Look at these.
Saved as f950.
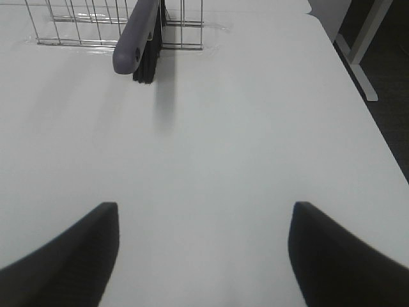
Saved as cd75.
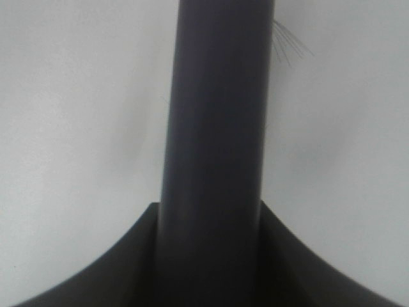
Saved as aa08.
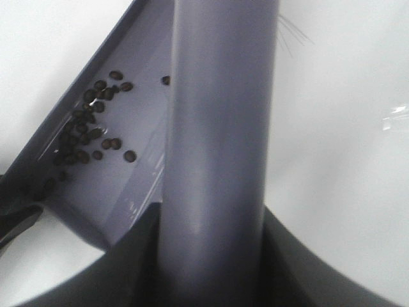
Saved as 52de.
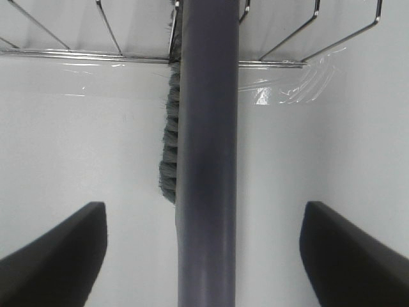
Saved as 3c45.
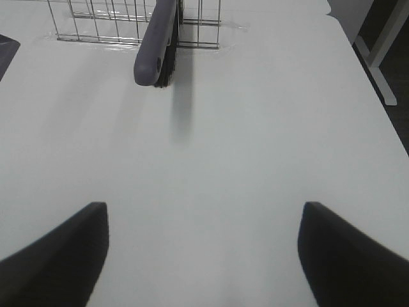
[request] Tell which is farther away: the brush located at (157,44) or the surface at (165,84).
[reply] The surface at (165,84)
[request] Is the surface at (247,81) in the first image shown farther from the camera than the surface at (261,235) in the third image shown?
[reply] Yes
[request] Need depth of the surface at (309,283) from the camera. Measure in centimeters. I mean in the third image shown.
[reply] ~6.9 centimetres
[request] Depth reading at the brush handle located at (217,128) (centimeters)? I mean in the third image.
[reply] ~8.3 centimetres
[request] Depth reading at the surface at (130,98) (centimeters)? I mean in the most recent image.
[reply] ~49.1 centimetres
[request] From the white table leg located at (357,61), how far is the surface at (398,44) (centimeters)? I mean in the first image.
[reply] ~45.2 centimetres
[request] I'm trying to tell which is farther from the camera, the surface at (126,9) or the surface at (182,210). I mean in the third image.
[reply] The surface at (126,9)
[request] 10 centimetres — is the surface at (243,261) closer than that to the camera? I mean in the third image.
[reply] Yes
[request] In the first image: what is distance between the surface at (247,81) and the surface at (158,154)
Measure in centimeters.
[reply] ~20.9 centimetres
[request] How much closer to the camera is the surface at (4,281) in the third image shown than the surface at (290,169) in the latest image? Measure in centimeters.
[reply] 14.8 centimetres
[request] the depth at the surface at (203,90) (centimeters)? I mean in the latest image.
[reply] ~50.9 centimetres
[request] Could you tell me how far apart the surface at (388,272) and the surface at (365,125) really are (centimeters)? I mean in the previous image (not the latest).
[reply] ~22.4 centimetres
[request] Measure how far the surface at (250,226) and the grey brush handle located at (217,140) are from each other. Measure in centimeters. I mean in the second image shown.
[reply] ~2.7 centimetres
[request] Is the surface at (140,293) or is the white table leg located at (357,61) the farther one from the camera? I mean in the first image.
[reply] The white table leg located at (357,61)
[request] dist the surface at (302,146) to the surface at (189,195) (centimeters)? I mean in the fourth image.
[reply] ~14.8 centimetres
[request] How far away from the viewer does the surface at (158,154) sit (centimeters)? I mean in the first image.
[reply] ~42.5 centimetres
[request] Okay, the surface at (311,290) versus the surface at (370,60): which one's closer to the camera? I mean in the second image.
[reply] The surface at (311,290)
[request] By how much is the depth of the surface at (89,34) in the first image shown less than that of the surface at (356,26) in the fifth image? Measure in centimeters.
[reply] 59.0 centimetres
